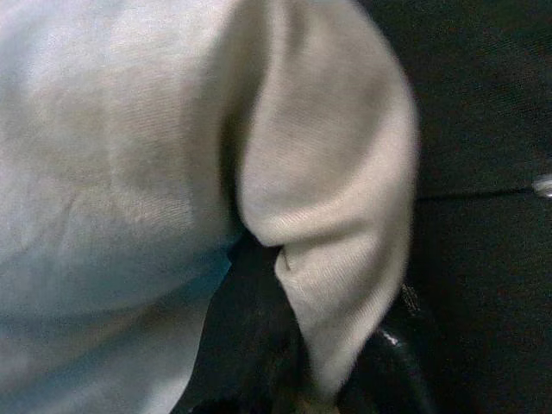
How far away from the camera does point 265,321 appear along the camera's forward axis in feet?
0.188

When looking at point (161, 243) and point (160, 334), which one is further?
point (160, 334)

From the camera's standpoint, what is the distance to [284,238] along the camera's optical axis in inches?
2.36

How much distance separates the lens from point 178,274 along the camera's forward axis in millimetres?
72

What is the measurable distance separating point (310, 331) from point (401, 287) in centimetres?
1.7

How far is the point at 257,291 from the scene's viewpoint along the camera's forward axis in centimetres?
6.0

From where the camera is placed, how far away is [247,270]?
63 mm

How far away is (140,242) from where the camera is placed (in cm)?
6.2

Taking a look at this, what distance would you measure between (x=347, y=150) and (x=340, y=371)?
0.038 m

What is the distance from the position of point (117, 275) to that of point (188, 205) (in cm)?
2.0

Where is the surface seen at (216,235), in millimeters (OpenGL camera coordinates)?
(-11, -6, -67)

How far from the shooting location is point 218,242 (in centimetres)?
6.8

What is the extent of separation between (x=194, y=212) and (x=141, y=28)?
1.27 inches

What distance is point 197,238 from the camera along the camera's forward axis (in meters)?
0.065

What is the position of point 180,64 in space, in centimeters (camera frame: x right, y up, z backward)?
(-1.5, 2.2, -5.6)

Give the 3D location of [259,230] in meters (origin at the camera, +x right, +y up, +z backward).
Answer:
(-0.003, -0.005, -0.061)

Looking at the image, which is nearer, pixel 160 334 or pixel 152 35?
pixel 152 35

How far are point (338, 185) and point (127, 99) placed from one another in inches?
1.47

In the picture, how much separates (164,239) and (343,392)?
41 mm

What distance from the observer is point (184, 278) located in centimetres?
7.5

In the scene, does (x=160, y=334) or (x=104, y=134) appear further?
(x=160, y=334)
